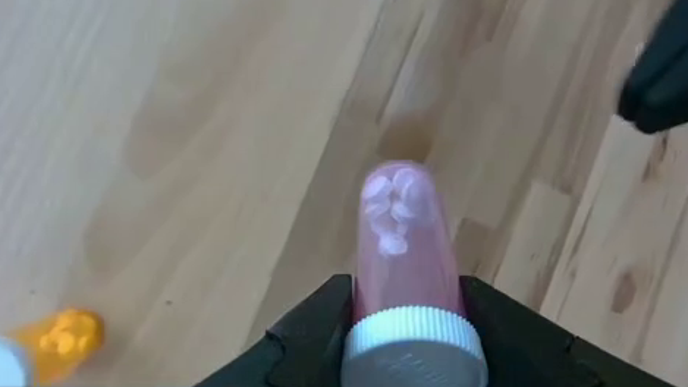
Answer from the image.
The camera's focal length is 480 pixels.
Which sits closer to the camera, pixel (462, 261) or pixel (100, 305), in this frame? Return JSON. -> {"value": "pixel (100, 305)"}
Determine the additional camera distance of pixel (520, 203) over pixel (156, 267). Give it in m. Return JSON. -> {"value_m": 0.171}
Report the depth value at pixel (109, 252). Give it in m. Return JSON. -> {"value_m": 0.197}
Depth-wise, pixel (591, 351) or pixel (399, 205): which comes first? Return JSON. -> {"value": "pixel (591, 351)"}
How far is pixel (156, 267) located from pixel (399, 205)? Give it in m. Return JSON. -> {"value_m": 0.132}
